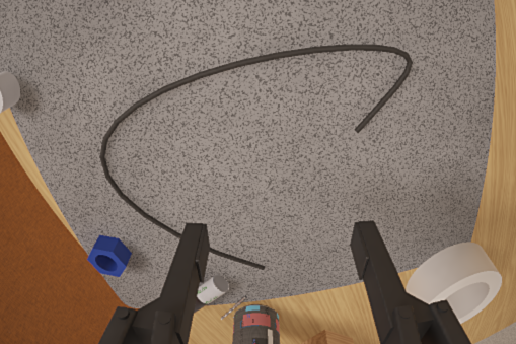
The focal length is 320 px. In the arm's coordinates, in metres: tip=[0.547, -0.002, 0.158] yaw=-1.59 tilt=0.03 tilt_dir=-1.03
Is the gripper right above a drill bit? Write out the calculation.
Drill bit: at (234, 306)
Spot straight below the gripper: (271, 131)
Offset right in the image ≈ -0.041 m
Offset up in the image ≈ -0.217 m
Image right, in the arm's axes = (cos(yaw), sin(yaw)) = (cos(-1.59), sin(-1.59)) = (-0.019, -1.000)
Image up, in the arm's axes = (-sin(yaw), cos(yaw)) = (1.000, -0.019)
Move = offset right × image right + offset up × image up = -0.041 × (-0.019, -1.000) + (-0.217) × (1.000, -0.019) = (-0.216, 0.045) m
Target = tip + move = (0.547, -0.002) + (-0.216, 0.045) = (0.331, 0.043) m
Length of the move = √((-0.216)² + 0.045²) = 0.221 m
Lined up (within 0.02 m)? 0.221 ≥ 0.02, so no
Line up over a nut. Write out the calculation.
Nut: at (113, 251)
Spot straight below the gripper: (271, 131)
Offset right in the image ≈ -0.152 m
Offset up in the image ≈ -0.115 m
Image right, in the arm's axes = (cos(yaw), sin(yaw)) = (cos(-1.59), sin(-1.59)) = (-0.019, -1.000)
Image up, in the arm's axes = (-sin(yaw), cos(yaw)) = (1.000, -0.019)
Move = offset right × image right + offset up × image up = -0.152 × (-0.019, -1.000) + (-0.115) × (1.000, -0.019) = (-0.112, 0.154) m
Target = tip + move = (0.547, -0.002) + (-0.112, 0.154) = (0.435, 0.152) m
Length of the move = √((-0.112)² + 0.154²) = 0.190 m
Lined up before the move (within 0.02 m)? 0.190 ≥ 0.02, so no
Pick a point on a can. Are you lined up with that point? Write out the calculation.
Can: at (255, 343)
Spot straight below the gripper: (271, 131)
Offset right in the image ≈ -0.016 m
Offset up in the image ≈ -0.213 m
Image right, in the arm's axes = (cos(yaw), sin(yaw)) = (cos(-1.59), sin(-1.59)) = (-0.019, -1.000)
Image up, in the arm's axes = (-sin(yaw), cos(yaw)) = (1.000, -0.019)
Move = offset right × image right + offset up × image up = -0.016 × (-0.019, -1.000) + (-0.213) × (1.000, -0.019) = (-0.213, 0.020) m
Target = tip + move = (0.547, -0.002) + (-0.213, 0.020) = (0.334, 0.018) m
Length of the move = √((-0.213)² + 0.020²) = 0.214 m
Lined up (within 0.02 m)? 0.214 ≥ 0.02, so no
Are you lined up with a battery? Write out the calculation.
Battery: at (211, 291)
Spot straight below the gripper: (271, 131)
Offset right in the image ≈ -0.060 m
Offset up in the image ≈ -0.166 m
Image right, in the arm's axes = (cos(yaw), sin(yaw)) = (cos(-1.59), sin(-1.59)) = (-0.019, -1.000)
Image up, in the arm's axes = (-sin(yaw), cos(yaw)) = (1.000, -0.019)
Move = offset right × image right + offset up × image up = -0.060 × (-0.019, -1.000) + (-0.166) × (1.000, -0.019) = (-0.165, 0.063) m
Target = tip + move = (0.547, -0.002) + (-0.165, 0.063) = (0.382, 0.061) m
Length of the move = √((-0.165)² + 0.063²) = 0.177 m
Lined up (within 0.02 m)? 0.177 ≥ 0.02, so no
